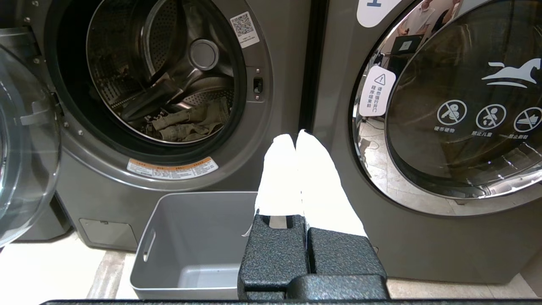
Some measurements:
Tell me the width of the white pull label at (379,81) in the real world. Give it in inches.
2.1 inches

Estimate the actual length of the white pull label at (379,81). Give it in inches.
3.7 inches

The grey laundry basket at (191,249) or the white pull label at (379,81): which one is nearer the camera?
the white pull label

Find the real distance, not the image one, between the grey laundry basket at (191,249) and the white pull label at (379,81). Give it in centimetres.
67.9 centimetres

